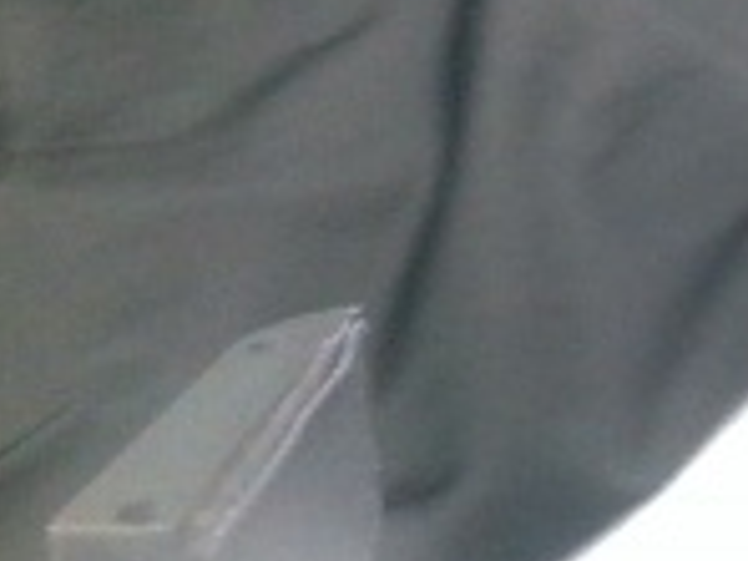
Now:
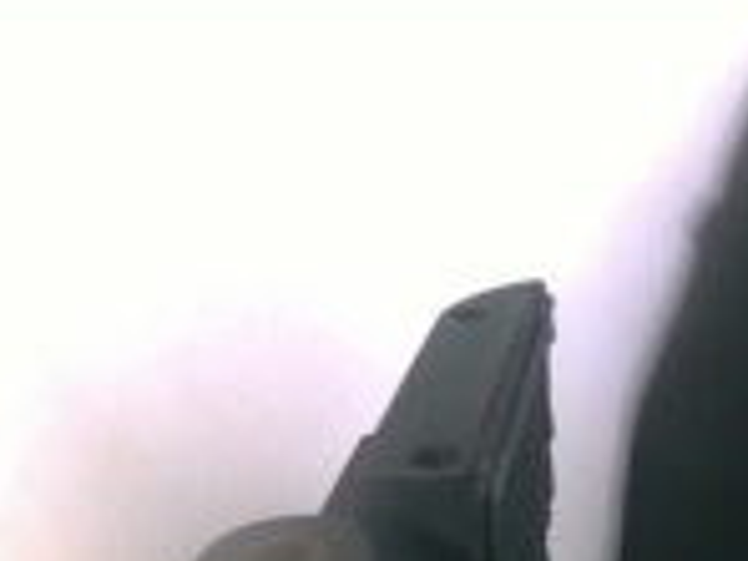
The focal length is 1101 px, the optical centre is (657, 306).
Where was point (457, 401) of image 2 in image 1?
on the gripper
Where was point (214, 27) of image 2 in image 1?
out of view
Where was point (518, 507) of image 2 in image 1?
on the gripper
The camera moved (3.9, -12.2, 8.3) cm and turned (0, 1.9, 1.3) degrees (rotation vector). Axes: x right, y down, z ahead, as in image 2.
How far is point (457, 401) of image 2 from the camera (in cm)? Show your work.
Match in image 1: it moves with the camera, so can't triangulate
Estimated depth: about 8.1 cm
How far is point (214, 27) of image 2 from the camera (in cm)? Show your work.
Match in image 1: out of view, so can't triangulate
Estimated depth: about 19.9 cm
